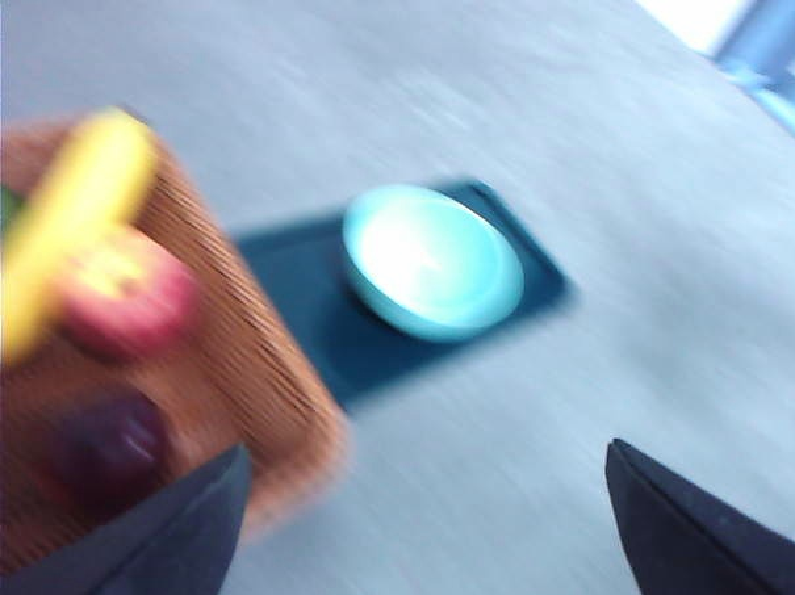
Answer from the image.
Aligning the TCP with the plum at (112, 448) requires a shift to the left.
In the gripper's forward direction, the gap from the tips to the plum at (112, 448) measures 12.9 cm.
